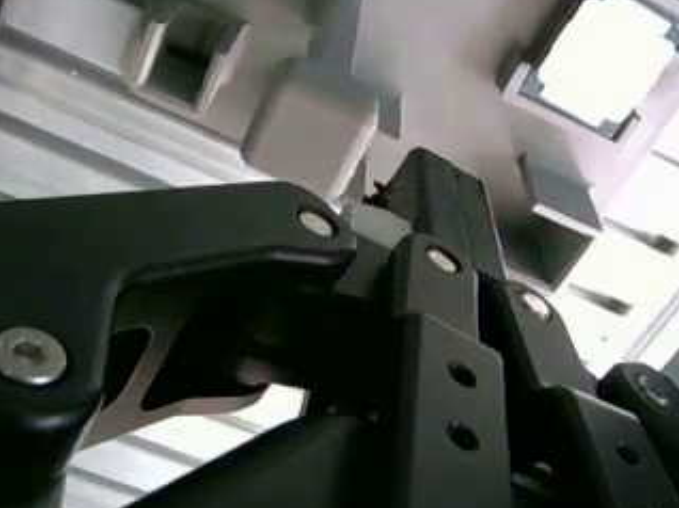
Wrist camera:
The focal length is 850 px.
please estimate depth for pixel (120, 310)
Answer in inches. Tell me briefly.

Looking through the camera, pixel (120, 310) is about 4 inches away.

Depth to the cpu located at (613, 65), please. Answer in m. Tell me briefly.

The cpu located at (613, 65) is at a depth of 0.33 metres.

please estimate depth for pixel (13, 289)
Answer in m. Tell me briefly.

The distance from the camera to pixel (13, 289) is 0.08 metres.

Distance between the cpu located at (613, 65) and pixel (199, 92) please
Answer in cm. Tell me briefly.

The distance from the cpu located at (613, 65) to pixel (199, 92) is 16 centimetres.

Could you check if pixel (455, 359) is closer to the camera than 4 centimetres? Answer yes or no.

no

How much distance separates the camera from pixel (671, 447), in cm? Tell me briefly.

Pixel (671, 447) appears at a camera distance of 11 centimetres.

